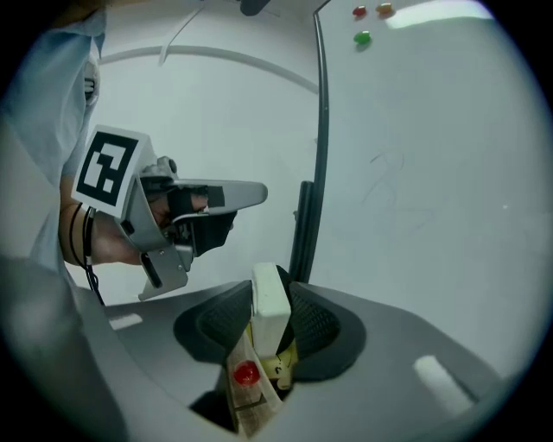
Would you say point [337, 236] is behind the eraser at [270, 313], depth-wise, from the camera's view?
Yes.

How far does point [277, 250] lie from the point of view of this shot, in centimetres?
87.2 centimetres.

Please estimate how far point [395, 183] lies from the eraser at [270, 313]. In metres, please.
0.156 metres.

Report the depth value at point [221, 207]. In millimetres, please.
116 millimetres.

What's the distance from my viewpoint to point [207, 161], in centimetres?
62.3 centimetres.

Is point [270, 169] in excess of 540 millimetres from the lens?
Yes.

